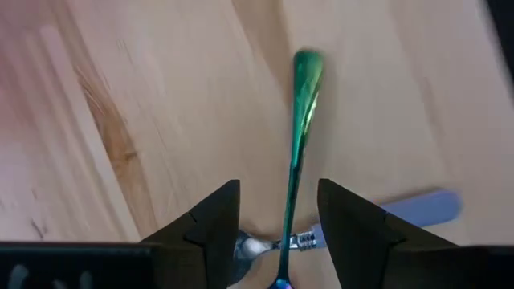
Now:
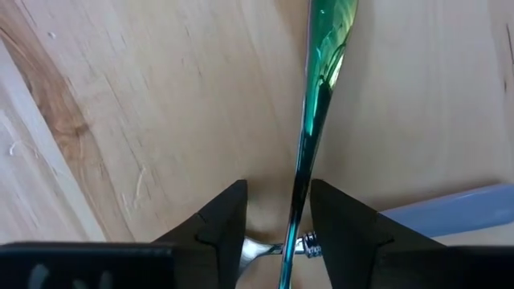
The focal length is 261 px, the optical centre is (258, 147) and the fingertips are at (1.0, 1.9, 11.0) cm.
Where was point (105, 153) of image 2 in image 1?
[147, 173]
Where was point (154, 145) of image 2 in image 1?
[184, 167]
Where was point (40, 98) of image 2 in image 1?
[104, 134]
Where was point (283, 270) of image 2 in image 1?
[281, 263]
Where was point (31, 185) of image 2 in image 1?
[88, 197]
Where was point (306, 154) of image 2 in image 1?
[295, 163]
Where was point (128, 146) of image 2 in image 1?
[165, 167]
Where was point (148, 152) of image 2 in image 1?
[179, 171]
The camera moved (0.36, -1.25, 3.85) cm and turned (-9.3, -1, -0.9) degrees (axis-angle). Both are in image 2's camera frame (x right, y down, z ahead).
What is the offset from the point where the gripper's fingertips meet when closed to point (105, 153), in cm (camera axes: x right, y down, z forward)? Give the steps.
In image 1: (147, 173)
Lens distortion: small
With the camera's turn undone = (147, 173) rotated by (9.3, 1, 0.9) degrees = (153, 129)
Parallax in x = 153 - 105 = 48 px
Pixels from centre = 153 - 258 = -105 px
Depth = (focal length × move right - pixels from centre × move ahead) / parallax = (261 × 0.36 - (-105) × 3.85) / 48 = (93.96 - (-404.25)) / 48 = 498.21 / 48 = 10.4 cm
Right of the camera = (x - centre x) × depth / focal length = (105 - 258) × 10.4 / 261 = -6.1 cm
Down from the camera = (y - centre y) × depth / focal length = (153 - 147) × 10.4 / 261 = 0.2 cm
From the fingertips = (right, down, depth) - fingertips = (-6.1, 0.2, 10.4) - (1.0, 1.9, 11.0) = (-7.1, -1.7, -0.6) cm
Between the fingers? no
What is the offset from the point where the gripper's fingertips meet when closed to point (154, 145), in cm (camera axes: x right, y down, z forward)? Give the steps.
In image 1: (184, 167)
Lens distortion: small
With the camera's turn undone = (184, 167) rotated by (9.3, 1, 0.9) degrees = (189, 123)
Parallax in x = 189 - 154 = 35 px
Pixels from centre = 189 - 258 = -69 px
Depth = (focal length × move right - pixels from centre × move ahead) / parallax = (261 × 0.36 - (-69) × 3.85) / 35 = (93.96 - (-265.65)) / 35 = 359.61 / 35 = 10.3 cm
Right of the camera = (x - centre x) × depth / focal length = (154 - 258) × 10.3 / 261 = -4.1 cm
Down from the camera = (y - centre y) × depth / focal length = (145 - 147) × 10.3 / 261 = -0.1 cm
From the fingertips = (right, down, depth) - fingertips = (-4.1, -0.1, 10.3) - (1.0, 1.9, 11.0) = (-5.1, -2.0, -0.7) cm
Between the fingers? no
